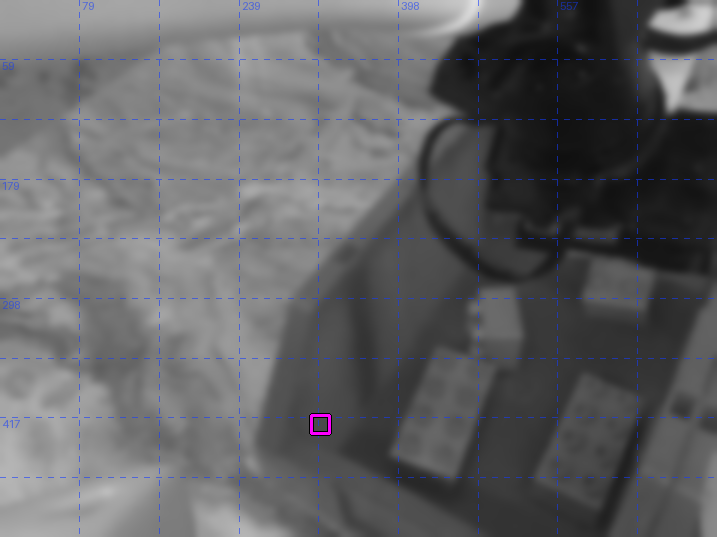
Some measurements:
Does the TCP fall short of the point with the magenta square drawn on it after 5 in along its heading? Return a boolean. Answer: true
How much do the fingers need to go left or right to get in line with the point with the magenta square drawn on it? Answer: left: 2.0 in
